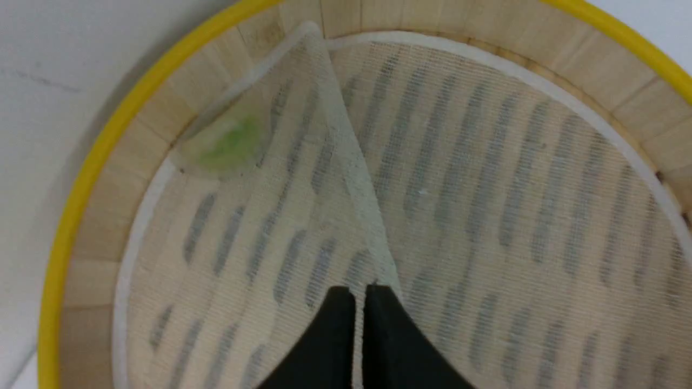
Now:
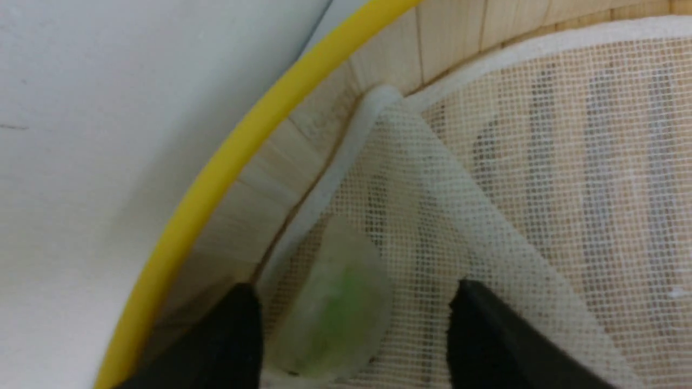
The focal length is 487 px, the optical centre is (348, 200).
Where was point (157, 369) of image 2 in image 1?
on the gripper
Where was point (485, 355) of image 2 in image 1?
on the gripper
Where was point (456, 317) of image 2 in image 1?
on the gripper
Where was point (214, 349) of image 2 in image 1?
on the gripper
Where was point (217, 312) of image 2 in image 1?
on the gripper
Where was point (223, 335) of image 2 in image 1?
on the gripper
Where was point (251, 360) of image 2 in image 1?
on the gripper
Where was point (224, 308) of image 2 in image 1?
on the gripper
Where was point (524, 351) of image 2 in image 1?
on the gripper
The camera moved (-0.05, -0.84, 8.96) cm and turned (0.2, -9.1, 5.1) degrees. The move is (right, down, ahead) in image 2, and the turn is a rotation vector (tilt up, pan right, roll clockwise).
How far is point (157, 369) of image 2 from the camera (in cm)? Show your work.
In image 1: it moves with the camera, so can't triangulate
Estimated depth ≈ 7.9 cm
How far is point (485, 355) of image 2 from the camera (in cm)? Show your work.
In image 1: it moves with the camera, so can't triangulate
Estimated depth ≈ 9.7 cm
